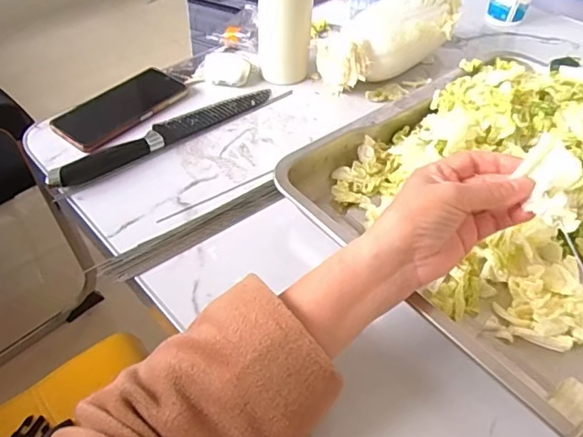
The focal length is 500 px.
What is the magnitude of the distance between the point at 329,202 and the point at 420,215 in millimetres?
191

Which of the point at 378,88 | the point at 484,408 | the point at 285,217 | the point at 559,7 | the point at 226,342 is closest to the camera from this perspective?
the point at 226,342

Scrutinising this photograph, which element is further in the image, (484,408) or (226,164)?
(226,164)

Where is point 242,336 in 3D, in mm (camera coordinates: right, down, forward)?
(-32, 77, 328)

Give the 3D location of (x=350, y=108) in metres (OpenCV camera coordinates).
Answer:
(0.074, -0.141, 0.649)

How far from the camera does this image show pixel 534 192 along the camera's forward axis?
1.188 ft

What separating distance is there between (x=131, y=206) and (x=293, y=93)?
275mm

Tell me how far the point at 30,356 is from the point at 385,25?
1.118m

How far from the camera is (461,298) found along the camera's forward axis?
0.429m

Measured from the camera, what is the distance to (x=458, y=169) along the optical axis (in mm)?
390

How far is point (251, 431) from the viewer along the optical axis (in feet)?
1.048

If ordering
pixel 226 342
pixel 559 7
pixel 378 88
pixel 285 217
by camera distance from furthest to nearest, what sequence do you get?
pixel 559 7 > pixel 378 88 > pixel 285 217 > pixel 226 342

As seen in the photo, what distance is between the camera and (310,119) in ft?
2.049

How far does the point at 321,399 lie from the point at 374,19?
0.487m

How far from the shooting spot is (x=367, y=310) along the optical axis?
13.65 inches

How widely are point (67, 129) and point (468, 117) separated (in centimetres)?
44.9

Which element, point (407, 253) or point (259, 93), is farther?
point (259, 93)

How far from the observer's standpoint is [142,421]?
0.310m

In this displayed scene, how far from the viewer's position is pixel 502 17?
0.804 m

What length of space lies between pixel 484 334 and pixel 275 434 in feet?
0.668

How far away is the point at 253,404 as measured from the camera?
31.9cm

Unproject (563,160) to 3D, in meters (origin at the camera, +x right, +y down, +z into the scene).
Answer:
(0.186, -0.041, 0.361)

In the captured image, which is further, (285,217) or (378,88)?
(378,88)
